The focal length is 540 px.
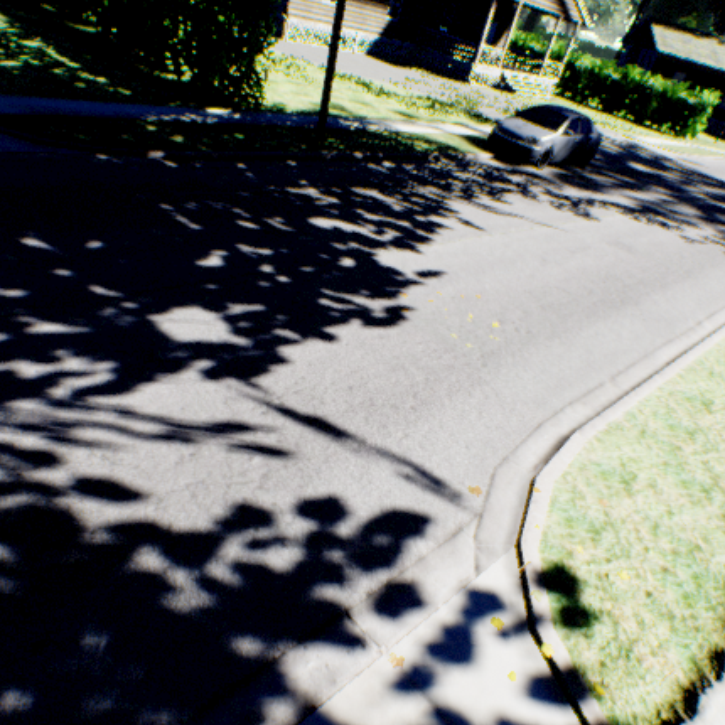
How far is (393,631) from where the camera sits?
3.53 m

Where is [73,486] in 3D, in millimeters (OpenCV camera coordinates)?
(-2142, 930, 3944)

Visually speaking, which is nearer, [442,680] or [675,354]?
[442,680]

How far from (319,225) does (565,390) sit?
5.04 meters

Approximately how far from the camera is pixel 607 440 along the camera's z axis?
5882mm

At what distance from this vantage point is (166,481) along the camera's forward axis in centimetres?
417

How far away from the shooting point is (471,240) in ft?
35.2

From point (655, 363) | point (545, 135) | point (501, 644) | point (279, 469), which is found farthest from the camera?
point (545, 135)

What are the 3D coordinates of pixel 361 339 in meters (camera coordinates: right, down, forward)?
(-0.01, -0.25, 6.67)

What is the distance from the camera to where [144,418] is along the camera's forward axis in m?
4.69

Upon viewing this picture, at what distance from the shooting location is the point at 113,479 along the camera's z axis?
4074 mm

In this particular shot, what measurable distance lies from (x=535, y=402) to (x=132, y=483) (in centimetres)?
452

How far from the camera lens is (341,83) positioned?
75.6ft

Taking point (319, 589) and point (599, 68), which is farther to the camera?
point (599, 68)

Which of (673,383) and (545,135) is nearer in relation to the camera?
(673,383)

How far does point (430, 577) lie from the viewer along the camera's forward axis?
3.96 meters

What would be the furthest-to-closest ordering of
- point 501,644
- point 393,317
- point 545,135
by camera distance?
point 545,135 > point 393,317 > point 501,644

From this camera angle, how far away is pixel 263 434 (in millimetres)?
4863

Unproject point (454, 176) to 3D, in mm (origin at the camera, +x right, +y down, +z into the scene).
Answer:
(2426, -4832, 14706)

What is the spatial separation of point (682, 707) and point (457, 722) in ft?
5.32

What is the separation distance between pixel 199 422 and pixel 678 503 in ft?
15.5

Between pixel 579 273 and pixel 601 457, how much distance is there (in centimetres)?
590

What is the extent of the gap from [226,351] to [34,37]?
16083 mm
